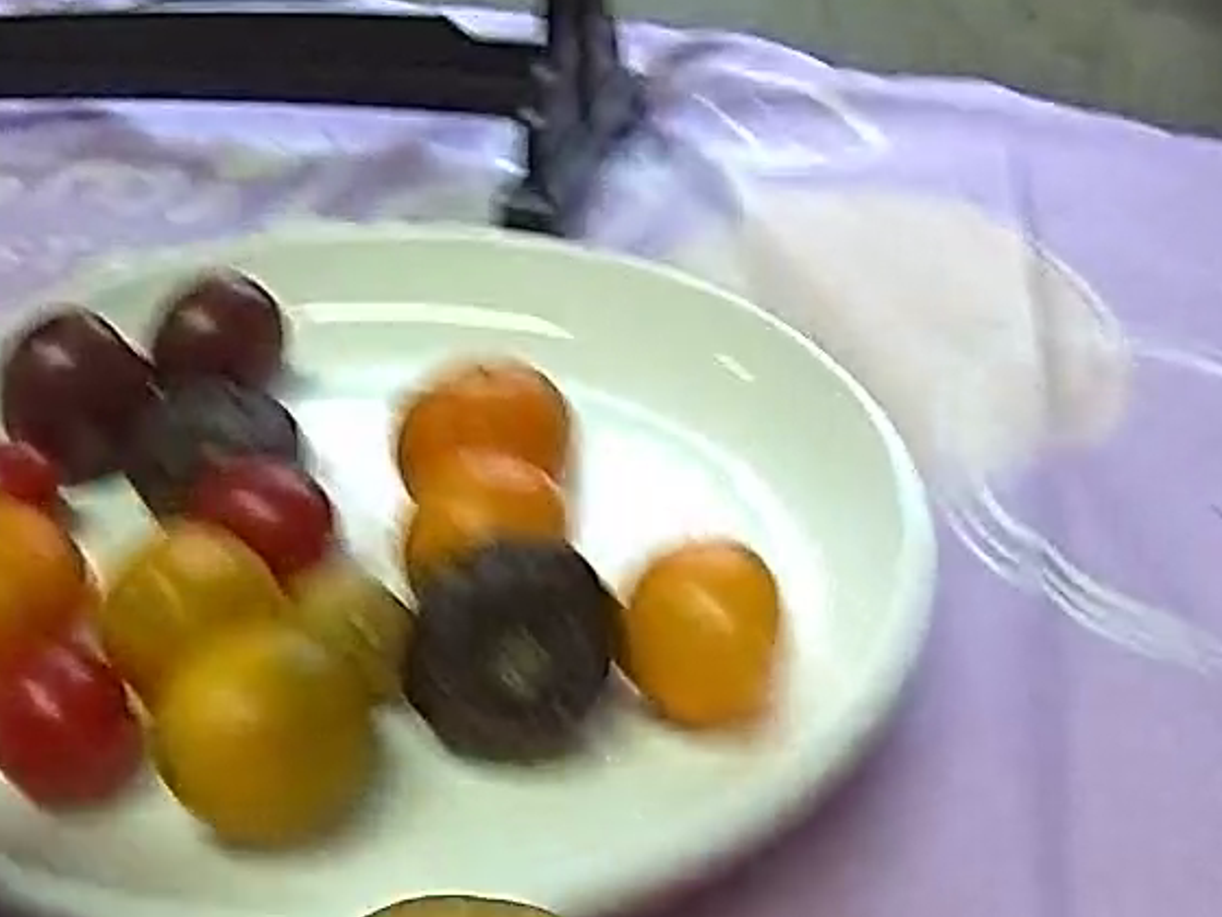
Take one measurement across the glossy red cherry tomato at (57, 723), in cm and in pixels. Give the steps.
True size ≈ 3.1 cm
Endpoints: (24, 656), (97, 802)
Size in pixels = √((97 - 24)² + (802 - 656)²) = 163 px
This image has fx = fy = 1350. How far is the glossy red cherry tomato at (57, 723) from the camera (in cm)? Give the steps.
Distance = focal length × true size / size in pixels = 1350 × 3.1 / 163 = 25.7 cm
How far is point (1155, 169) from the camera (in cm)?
46.3
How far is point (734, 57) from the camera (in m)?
0.555
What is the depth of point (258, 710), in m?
0.230
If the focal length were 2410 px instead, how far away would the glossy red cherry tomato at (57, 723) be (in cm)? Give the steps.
Distance = focal length × true size / size in pixels = 2410 × 3.1 / 163 = 45.8 cm
